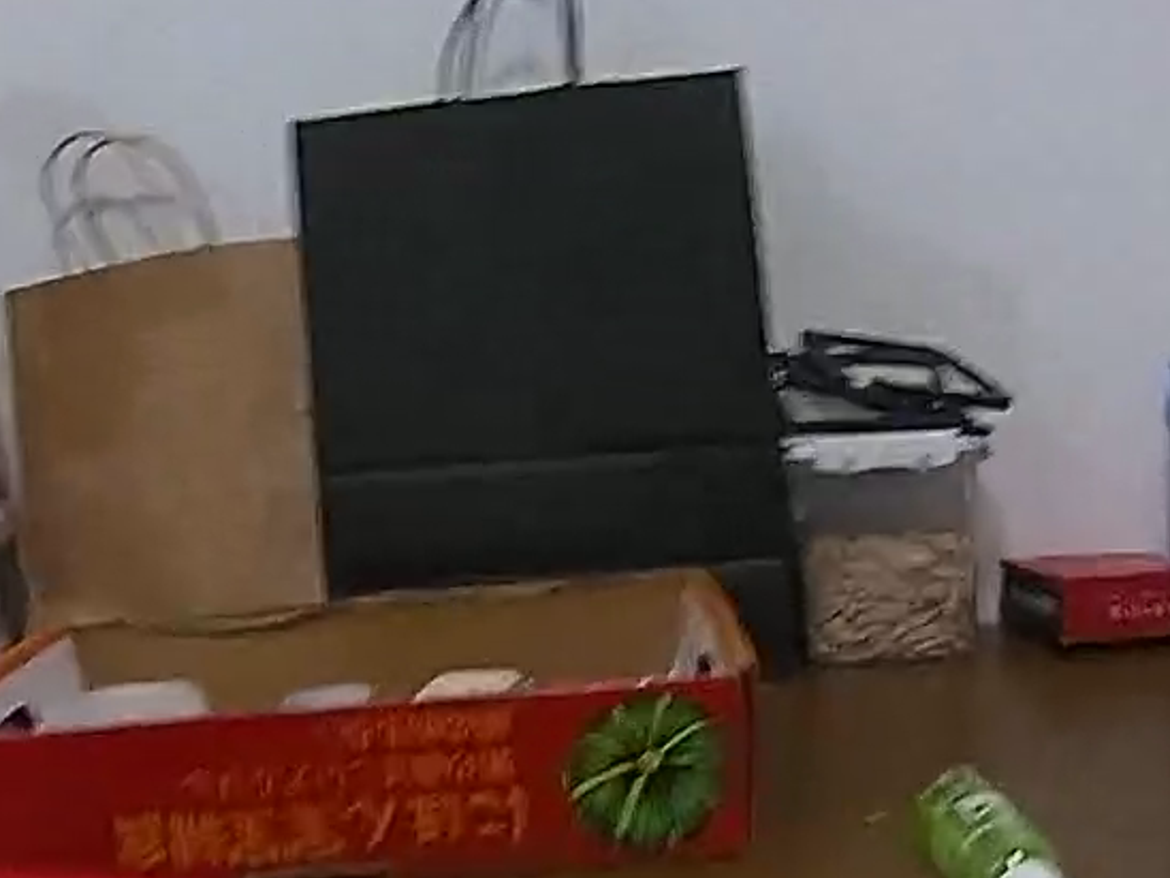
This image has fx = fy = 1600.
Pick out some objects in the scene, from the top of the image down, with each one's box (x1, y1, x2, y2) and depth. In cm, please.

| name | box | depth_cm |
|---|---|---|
| black paper bag | [295, 73, 803, 667] | 82.1 |
| brown paper bag | [6, 239, 325, 628] | 92.9 |
| clear plastic jar | [786, 432, 984, 664] | 81.2 |

